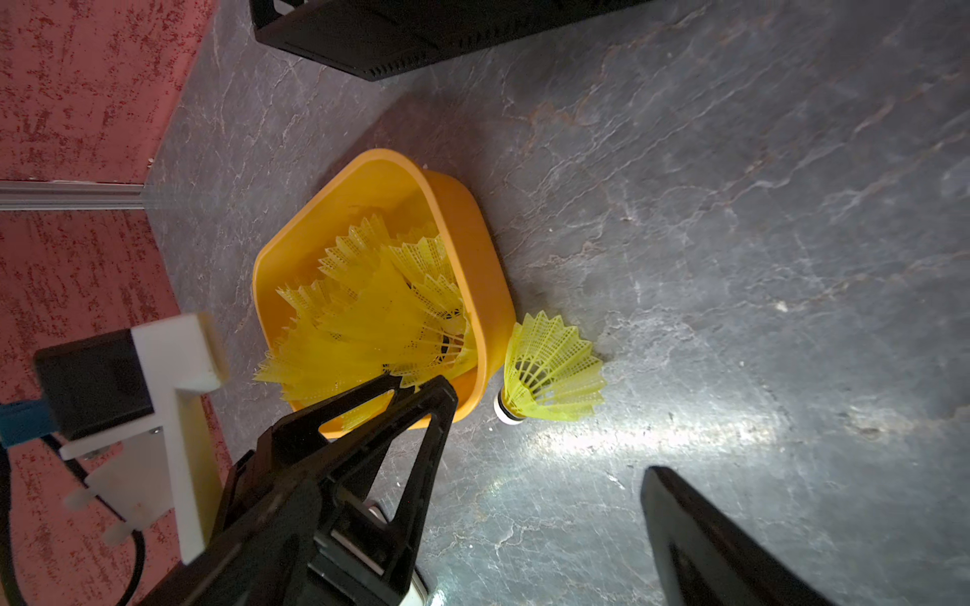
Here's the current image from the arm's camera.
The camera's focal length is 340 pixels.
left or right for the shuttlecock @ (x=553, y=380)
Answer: It's right for the shuttlecock @ (x=553, y=380).
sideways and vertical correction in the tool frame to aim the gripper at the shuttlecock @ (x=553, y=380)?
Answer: The gripper should go 2 inches to the right and 2 inches down.
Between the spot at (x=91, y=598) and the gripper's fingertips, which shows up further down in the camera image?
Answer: The spot at (x=91, y=598) is further down in the camera image.
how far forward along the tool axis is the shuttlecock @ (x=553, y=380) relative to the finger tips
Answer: Close to 4 inches.
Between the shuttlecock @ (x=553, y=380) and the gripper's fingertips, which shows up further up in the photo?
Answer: In the photo, the shuttlecock @ (x=553, y=380) appears further up.
